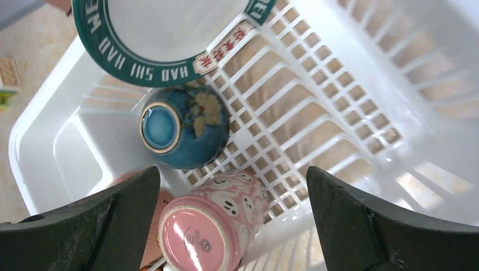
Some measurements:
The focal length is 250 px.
Is the pink cup at (212, 219) sitting left or right of the dish rack at (346, 83) in the photo?
left

From what you can see on screen, is the dish rack at (346, 83) up or down from the pink cup at (212, 219)?
up

Would the fingertips overshoot the dish rack at (346, 83) if the gripper advanced 20 centimetres?
yes

